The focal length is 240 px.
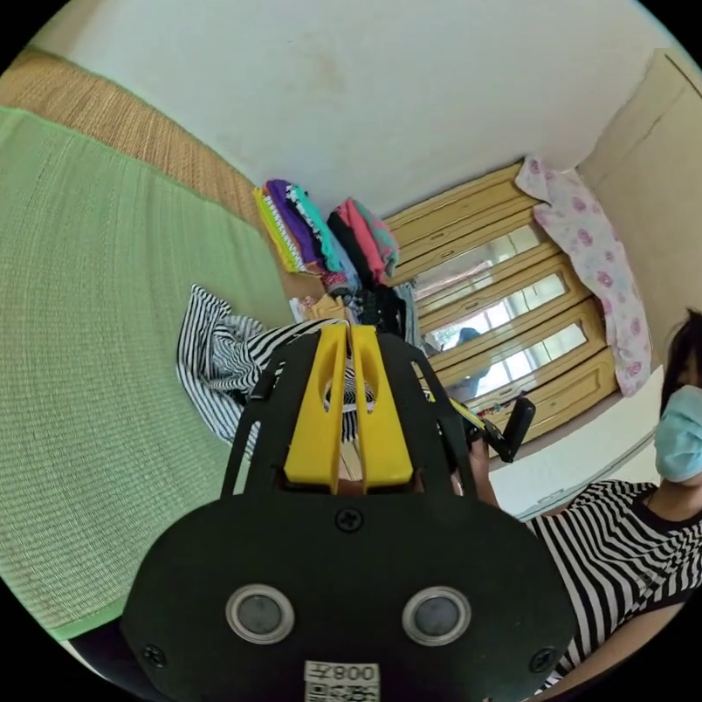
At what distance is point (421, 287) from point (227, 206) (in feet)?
3.773

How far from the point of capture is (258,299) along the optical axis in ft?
1.659

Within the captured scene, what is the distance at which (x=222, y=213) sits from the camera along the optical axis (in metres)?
0.463

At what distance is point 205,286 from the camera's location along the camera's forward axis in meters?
0.361

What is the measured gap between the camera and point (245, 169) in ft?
1.981

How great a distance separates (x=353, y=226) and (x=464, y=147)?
73.0 cm

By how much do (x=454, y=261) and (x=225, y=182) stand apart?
4.087 ft

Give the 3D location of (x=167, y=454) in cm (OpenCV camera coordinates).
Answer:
(-19.9, 11.6, 21.0)

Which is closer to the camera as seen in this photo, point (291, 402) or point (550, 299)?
point (291, 402)

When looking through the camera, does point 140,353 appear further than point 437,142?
No

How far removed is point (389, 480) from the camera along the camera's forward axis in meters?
0.063

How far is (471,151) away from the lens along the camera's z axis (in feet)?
2.984

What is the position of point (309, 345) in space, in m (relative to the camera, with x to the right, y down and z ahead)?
(-0.018, -0.002, 0.106)

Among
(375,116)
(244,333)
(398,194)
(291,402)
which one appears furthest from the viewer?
(398,194)

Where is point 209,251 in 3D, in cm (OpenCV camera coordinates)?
(-26.7, -18.5, 39.4)

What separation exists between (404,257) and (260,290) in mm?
1066

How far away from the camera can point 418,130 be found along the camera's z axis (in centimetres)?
69.1

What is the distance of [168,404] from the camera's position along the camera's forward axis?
237 millimetres

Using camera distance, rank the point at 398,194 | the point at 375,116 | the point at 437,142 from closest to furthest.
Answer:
the point at 375,116 < the point at 437,142 < the point at 398,194

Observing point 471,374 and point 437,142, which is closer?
point 437,142

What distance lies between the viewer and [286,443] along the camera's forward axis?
0.070 meters

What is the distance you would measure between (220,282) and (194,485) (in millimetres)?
337

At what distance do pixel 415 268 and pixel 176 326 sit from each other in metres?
1.305
